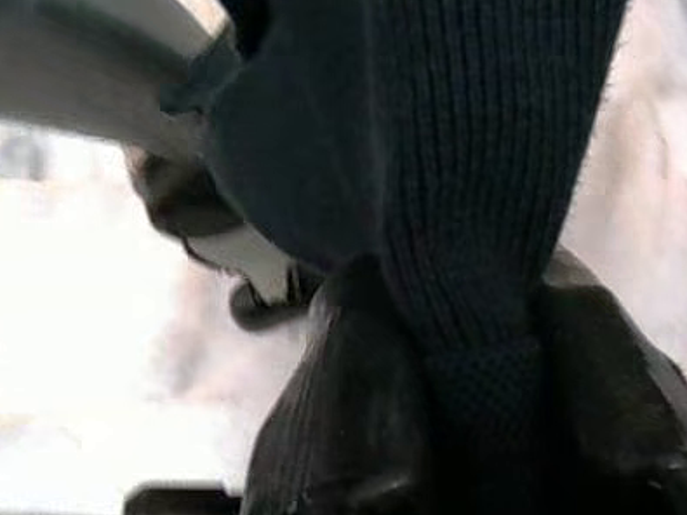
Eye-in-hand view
Input: Which is nearest the camera out of the spot at <44, 491> and the spot at <126, 0>?
Output: spot at <126, 0>
Input: Estimate depth: the spot at <235, 350>. (in cm)
Output: 77.1
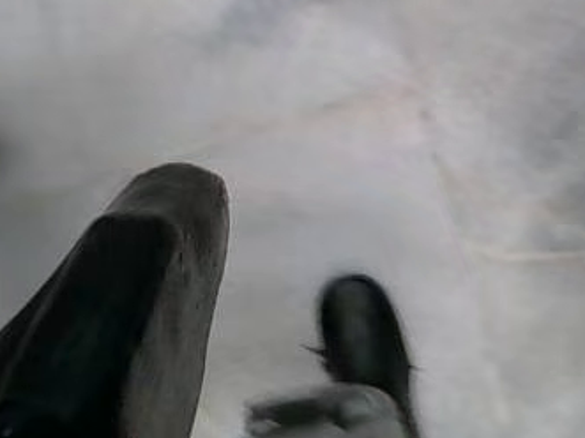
Input: Which is nearest the camera out of the spot at <320, 147> and the spot at <380, 426>?
Output: spot at <380, 426>
Input: Estimate depth: the spot at <99, 151>. (in cm)
Output: 64.0
